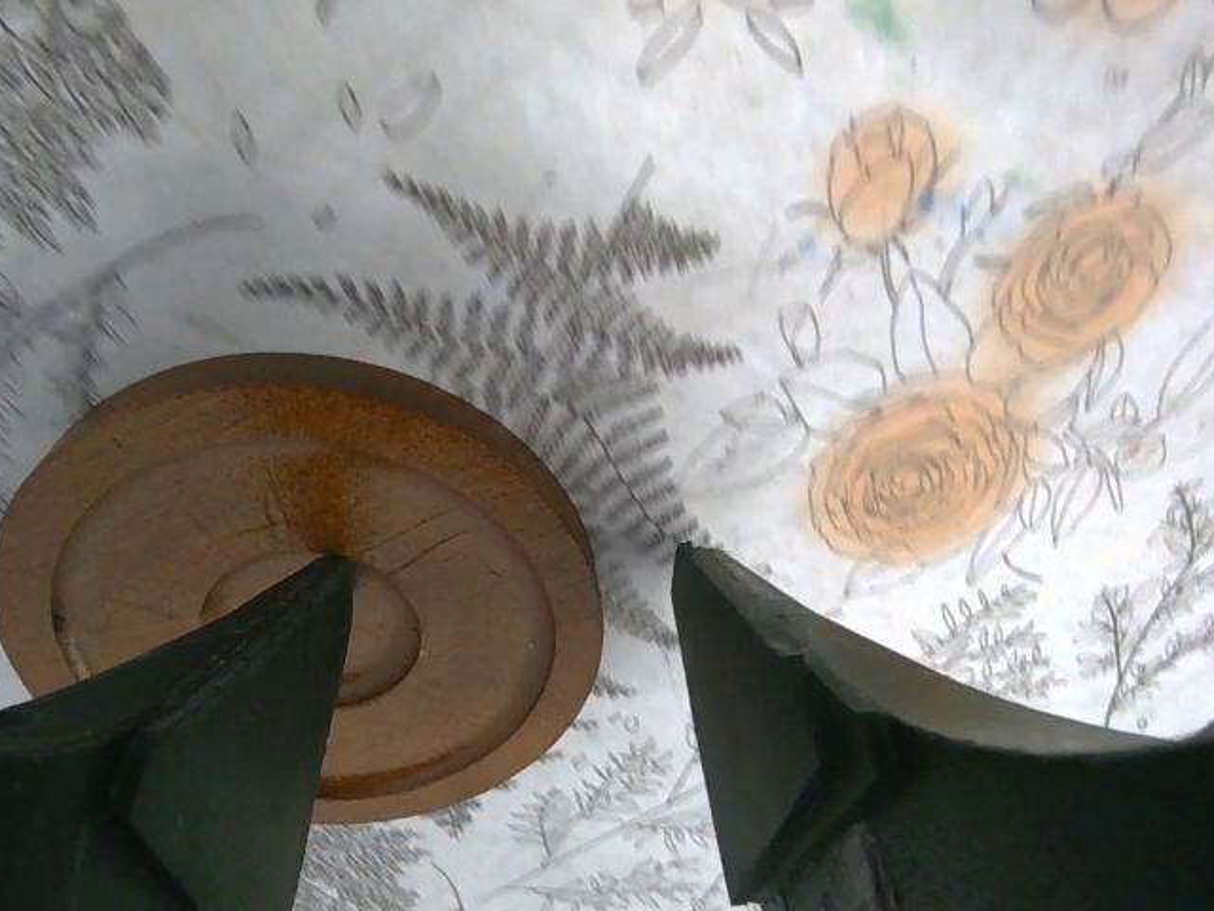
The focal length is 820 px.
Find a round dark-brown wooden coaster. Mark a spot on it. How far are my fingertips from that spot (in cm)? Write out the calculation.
Where the fingertips would meet: pixel (515, 567), depth ≈ 14.9 cm
Round dark-brown wooden coaster: pixel (264, 460), depth ≈ 12.8 cm
Forward = object depth - fingertip depth = 12.8 - 14.9 = -2.1 cm
Right of the fingertips ≈ -3.9 cm
Down from the fingertips ≈ -1.9 cm
Total distance = √(forward² + right² + down²) = √((-2.1)² + (-3.9)² + (-1.9)²) = 4.8 cm
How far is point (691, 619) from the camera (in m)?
0.139
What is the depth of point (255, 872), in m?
0.095
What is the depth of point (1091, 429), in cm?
14.4
